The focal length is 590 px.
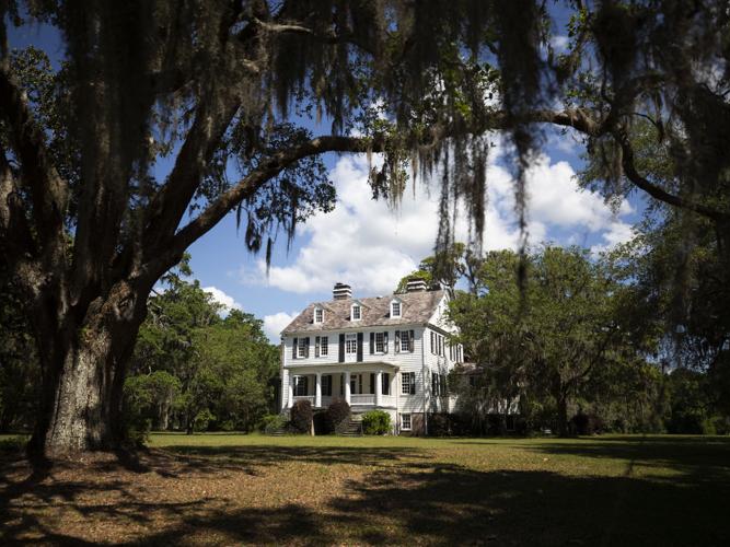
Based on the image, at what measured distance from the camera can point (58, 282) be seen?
864 centimetres

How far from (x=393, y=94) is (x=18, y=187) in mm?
6280

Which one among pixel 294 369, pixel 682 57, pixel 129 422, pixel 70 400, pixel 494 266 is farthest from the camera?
pixel 294 369

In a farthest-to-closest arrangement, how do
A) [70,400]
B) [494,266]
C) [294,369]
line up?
[294,369] > [494,266] > [70,400]

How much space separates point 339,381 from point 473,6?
31.7m

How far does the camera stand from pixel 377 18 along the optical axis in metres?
6.46

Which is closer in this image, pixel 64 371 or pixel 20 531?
pixel 20 531

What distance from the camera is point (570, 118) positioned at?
8.57 m

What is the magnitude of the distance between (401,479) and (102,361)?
181 inches

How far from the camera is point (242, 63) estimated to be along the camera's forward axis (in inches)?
257

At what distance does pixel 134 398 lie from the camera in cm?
2888

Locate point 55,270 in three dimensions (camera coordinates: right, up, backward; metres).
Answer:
(-4.52, 0.04, -8.60)

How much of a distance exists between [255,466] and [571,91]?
7.52 metres

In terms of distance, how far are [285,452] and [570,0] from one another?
1071 cm

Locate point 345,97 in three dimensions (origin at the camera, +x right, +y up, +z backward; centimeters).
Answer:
(-32, 282, -953)

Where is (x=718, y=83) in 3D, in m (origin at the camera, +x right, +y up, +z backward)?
(2.77, 1.49, -4.70)

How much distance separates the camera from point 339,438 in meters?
24.5

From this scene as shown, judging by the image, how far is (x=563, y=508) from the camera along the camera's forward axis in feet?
20.7

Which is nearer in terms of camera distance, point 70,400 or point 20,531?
point 20,531

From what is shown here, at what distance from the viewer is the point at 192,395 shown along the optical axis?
34.4 m

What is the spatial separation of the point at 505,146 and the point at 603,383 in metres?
25.5

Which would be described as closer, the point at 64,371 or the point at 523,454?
the point at 64,371

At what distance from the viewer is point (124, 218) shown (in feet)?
29.5
